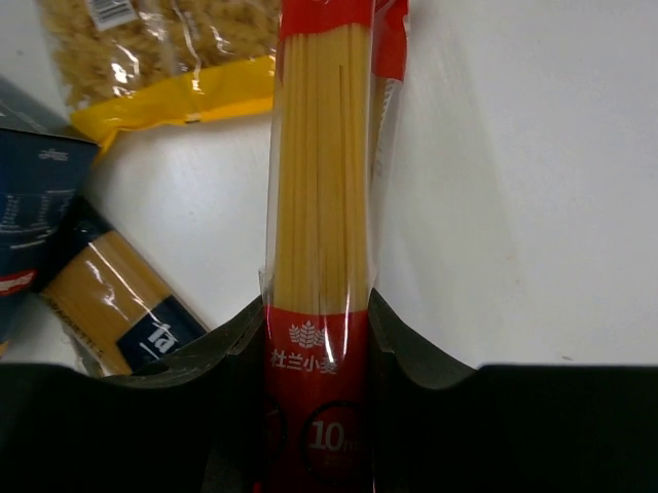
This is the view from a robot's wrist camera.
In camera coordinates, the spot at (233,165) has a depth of 0.286 m.
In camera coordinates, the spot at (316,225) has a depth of 0.127 m.
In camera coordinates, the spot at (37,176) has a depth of 0.231 m.
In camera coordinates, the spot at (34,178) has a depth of 0.230 m.
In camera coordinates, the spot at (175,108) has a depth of 0.259 m.
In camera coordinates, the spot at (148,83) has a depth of 0.249 m.
